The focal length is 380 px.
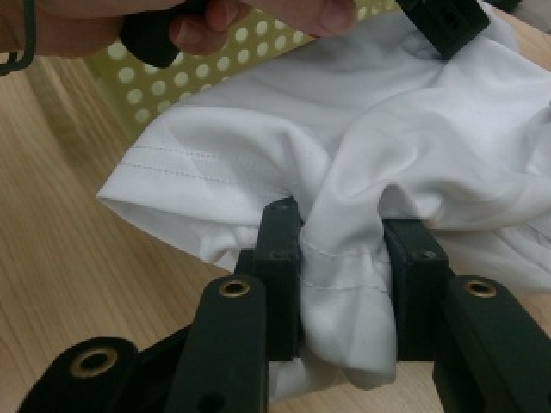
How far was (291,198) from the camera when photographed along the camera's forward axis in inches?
4.08

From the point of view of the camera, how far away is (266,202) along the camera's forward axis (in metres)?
0.107

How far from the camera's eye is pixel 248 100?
4.99 inches

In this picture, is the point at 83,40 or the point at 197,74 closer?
the point at 83,40

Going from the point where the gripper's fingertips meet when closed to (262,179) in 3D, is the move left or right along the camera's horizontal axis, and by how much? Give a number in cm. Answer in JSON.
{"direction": "left", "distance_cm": 2.1}

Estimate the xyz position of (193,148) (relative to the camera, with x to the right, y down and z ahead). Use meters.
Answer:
(-0.024, -0.017, 0.114)

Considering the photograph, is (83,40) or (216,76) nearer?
(83,40)

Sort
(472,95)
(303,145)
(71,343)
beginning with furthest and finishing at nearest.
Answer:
(71,343) → (472,95) → (303,145)

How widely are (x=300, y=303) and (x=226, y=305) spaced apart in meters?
0.022

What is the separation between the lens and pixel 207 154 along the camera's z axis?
0.370ft

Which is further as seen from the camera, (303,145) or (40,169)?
(40,169)

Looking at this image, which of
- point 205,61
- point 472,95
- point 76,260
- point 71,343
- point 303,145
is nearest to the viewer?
point 303,145

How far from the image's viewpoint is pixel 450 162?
3.64 inches

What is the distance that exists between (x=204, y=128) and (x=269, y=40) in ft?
0.542

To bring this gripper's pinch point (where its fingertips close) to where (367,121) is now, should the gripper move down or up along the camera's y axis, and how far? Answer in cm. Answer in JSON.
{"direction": "up", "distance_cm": 3.1}

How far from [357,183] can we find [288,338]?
40 mm

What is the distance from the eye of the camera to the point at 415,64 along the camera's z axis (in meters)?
0.146

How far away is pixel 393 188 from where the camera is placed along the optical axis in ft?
0.294

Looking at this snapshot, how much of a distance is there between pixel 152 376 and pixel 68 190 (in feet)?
0.683

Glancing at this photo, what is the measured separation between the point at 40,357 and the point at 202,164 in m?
0.140

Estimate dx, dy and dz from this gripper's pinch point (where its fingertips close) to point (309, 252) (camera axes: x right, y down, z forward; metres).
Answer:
(-0.010, 0.004, -0.025)

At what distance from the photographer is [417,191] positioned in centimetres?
9.1

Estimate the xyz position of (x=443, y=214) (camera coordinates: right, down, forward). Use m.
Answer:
(0.044, 0.002, 0.094)

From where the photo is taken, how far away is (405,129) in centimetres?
10.3

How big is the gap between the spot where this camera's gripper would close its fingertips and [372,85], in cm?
5.9

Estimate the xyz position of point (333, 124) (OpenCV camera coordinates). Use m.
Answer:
(0.018, -0.026, 0.116)

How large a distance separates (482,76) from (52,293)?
0.742ft
